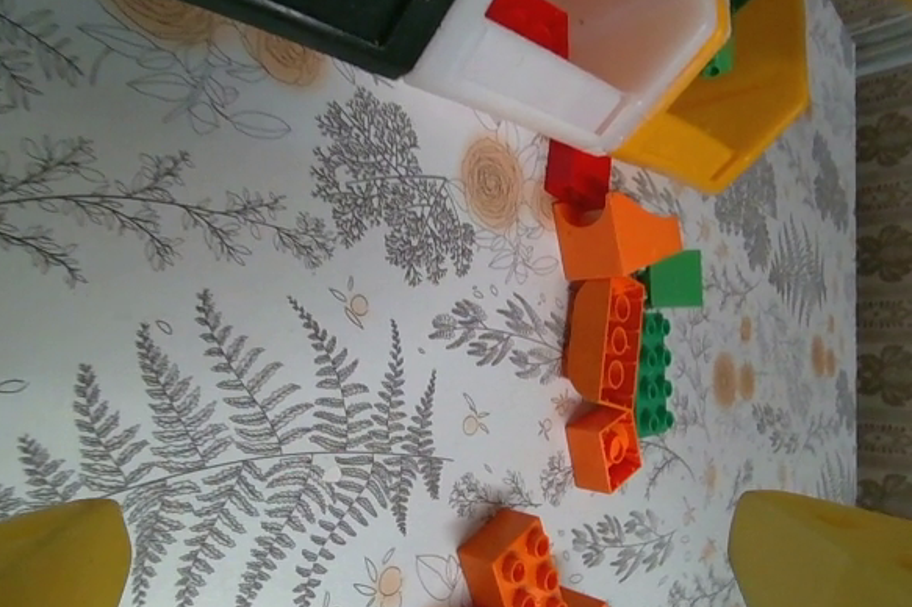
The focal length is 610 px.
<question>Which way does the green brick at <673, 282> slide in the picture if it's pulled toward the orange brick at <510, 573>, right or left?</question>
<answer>left</answer>
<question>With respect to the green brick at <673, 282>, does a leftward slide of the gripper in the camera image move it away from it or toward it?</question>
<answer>away from it</answer>
